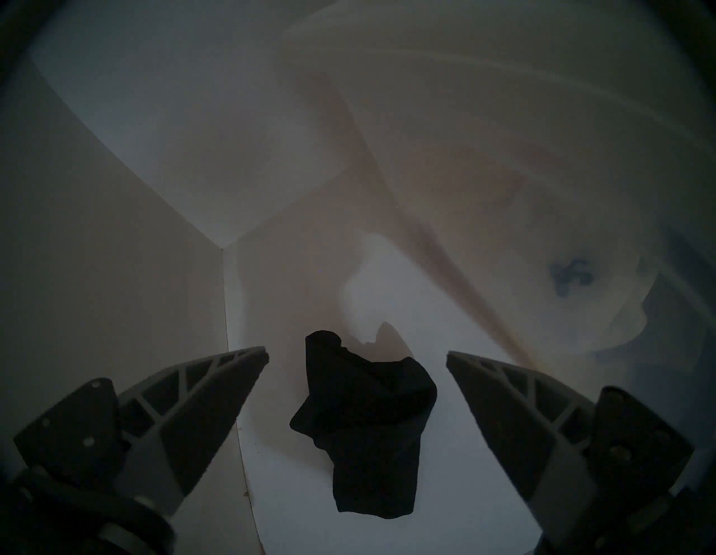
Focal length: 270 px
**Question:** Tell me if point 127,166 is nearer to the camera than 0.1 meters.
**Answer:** No.

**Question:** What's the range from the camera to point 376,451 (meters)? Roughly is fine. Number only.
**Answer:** 0.19

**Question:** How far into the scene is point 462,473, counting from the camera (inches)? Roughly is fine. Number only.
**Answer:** 7

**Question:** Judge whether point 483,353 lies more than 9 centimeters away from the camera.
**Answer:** Yes.

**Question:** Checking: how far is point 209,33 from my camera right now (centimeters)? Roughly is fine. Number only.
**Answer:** 26

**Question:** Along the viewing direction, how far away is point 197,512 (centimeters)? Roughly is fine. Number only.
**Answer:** 18

